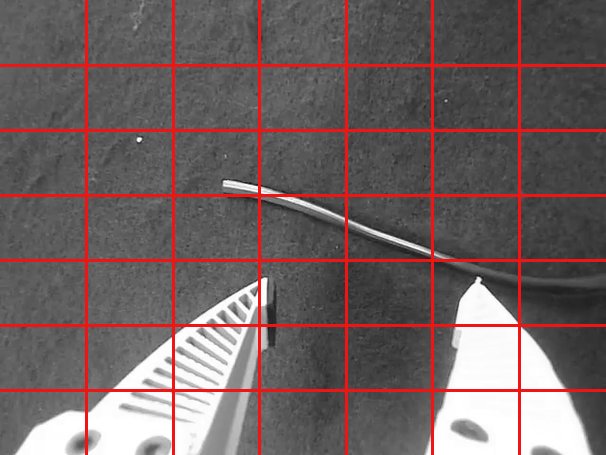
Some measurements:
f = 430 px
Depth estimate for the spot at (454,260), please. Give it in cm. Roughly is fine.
14
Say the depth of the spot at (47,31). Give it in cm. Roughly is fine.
19
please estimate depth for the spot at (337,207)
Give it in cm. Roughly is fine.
15
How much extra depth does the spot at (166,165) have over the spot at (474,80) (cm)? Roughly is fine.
3
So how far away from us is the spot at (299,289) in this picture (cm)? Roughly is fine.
15
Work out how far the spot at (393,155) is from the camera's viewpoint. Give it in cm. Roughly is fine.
15
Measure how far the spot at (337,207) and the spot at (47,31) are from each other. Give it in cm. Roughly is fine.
15
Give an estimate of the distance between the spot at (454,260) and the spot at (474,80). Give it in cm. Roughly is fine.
6
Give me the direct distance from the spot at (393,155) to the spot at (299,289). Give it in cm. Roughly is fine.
6
